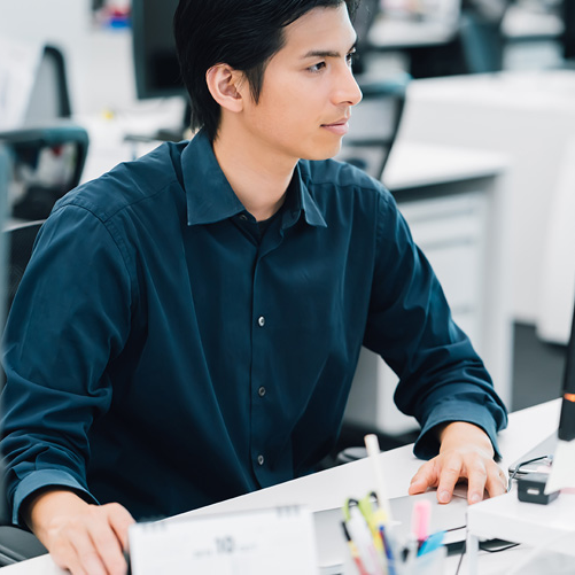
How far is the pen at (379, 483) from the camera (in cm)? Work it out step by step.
Edge pixels: (370, 434), (387, 522)
Physical size across the line of sight: about 8.8 cm
Size in the image = sqrt((387 - 370)^2 + (522 - 434)^2) = 90 px
Focal length: about 1800 px
Depth = focal length * physical size / size in the image = 1800 * 8.8 / 90 = 176.0 cm
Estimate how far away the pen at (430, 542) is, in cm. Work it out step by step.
Edge pixels: (416, 555), (444, 531)
Physical size across the line of sight: about 3.7 cm
Size in the image = sqrt((444 - 416)^2 + (555 - 531)^2) = 37 px
Depth = focal length * physical size / size in the image = 1800 * 3.7 / 37 = 180.0 cm
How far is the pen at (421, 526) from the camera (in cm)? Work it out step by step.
Edge pixels: (425, 499), (419, 547)
Physical size across the line of sight: about 4.8 cm
Size in the image = sqrt((425 - 419)^2 + (547 - 499)^2) = 48 px
Depth = focal length * physical size / size in the image = 1800 * 4.8 / 48 = 180.0 cm
